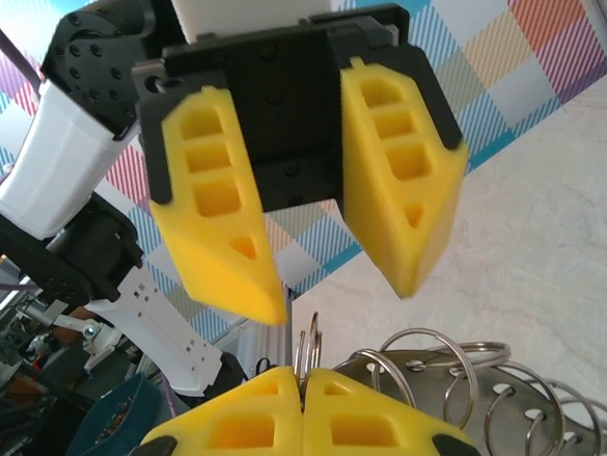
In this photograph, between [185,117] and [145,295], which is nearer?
[185,117]

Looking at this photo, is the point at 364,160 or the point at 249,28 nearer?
the point at 364,160

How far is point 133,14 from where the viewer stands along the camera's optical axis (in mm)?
224

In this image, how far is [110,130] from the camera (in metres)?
0.257

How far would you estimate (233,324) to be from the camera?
3.006 feet

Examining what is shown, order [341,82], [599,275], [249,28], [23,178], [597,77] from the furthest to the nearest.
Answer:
[597,77], [599,275], [23,178], [249,28], [341,82]

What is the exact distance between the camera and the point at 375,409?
0.231ft

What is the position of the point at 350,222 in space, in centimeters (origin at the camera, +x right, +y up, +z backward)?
(1.7, 0.2, -15.0)

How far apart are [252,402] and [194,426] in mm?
12

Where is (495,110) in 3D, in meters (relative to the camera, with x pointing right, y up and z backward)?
(0.333, 0.204, -0.714)

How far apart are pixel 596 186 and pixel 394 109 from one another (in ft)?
1.657

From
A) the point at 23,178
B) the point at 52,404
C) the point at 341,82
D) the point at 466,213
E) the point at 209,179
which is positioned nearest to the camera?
the point at 209,179

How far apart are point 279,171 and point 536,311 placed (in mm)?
395

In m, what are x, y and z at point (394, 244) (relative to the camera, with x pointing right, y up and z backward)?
(0.022, -0.004, -0.100)

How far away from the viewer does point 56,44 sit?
0.225 metres

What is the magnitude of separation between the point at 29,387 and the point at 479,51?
362.0 centimetres

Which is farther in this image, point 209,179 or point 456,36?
point 456,36

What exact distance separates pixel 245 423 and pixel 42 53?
0.776 m

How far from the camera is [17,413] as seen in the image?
2842 millimetres

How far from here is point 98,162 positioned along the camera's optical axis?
11.31 inches

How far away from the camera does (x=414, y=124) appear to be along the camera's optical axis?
11.2 centimetres

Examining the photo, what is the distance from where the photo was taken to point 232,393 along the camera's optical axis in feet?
0.254

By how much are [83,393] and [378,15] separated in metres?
4.076
